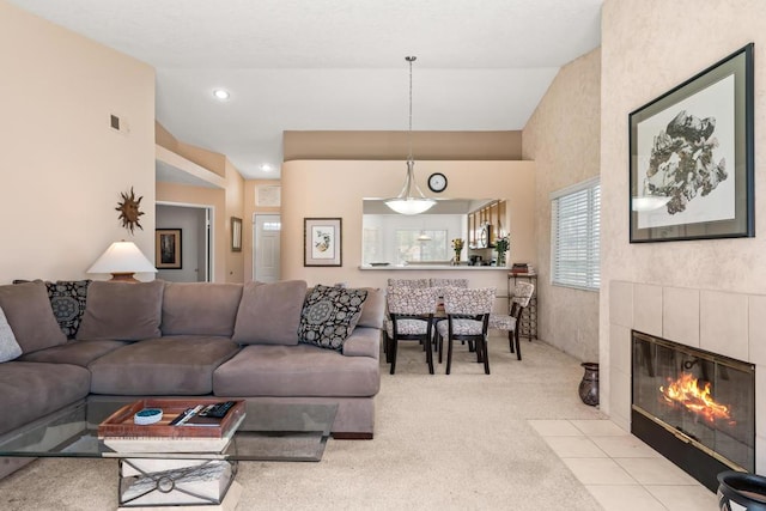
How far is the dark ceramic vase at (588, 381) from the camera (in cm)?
340.4
